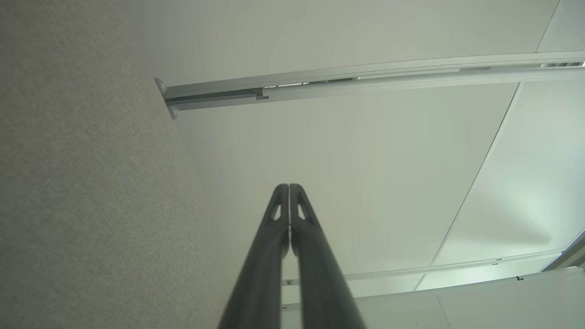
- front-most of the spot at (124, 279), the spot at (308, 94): the spot at (124, 279)
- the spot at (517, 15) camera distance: 19.9 inches
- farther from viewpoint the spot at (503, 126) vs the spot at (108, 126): the spot at (503, 126)
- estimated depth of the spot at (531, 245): 43.1 inches
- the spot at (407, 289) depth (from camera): 49.7 inches
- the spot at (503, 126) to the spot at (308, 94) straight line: 24.7 inches
